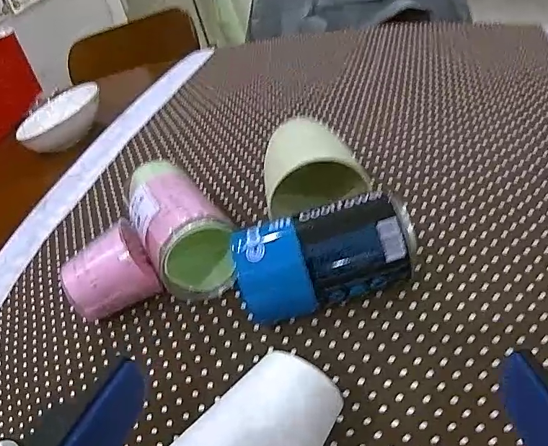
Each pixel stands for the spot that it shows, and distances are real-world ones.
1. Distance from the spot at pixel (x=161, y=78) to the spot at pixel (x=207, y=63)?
9.1 cm.
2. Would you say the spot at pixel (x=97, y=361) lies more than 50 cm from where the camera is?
No.
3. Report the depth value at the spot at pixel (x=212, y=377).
28.5 cm.
